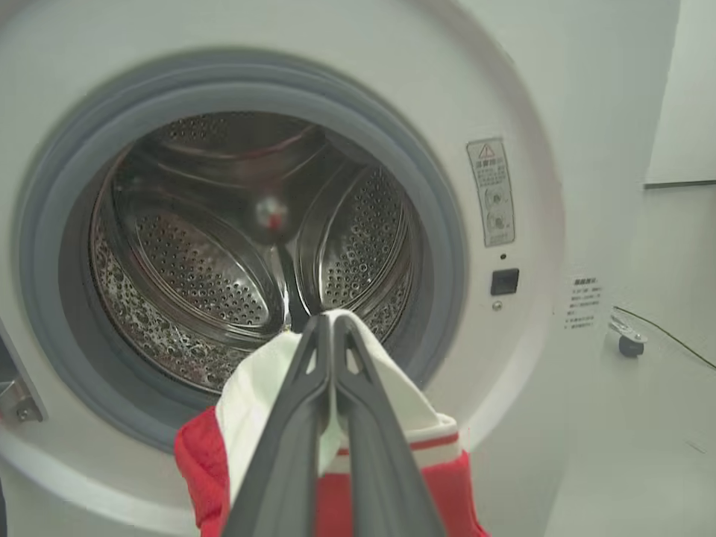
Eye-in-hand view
1. How far is the steel drum near (x=250, y=246) to the spot at pixel (x=42, y=393)?
36.5 cm
2. Tell me how far into the scene the steel drum near (x=250, y=246) sits, measured from the camera.
58.7 cm
3. Can you tell how far the spot at pixel (x=538, y=220) is from the camera?
26.3 cm
4. What's the depth to the spot at pixel (x=343, y=289)?
63.2 cm
5. Of the spot at pixel (x=608, y=105) and the spot at pixel (x=526, y=296), which sits deeper in the scene?
the spot at pixel (x=526, y=296)
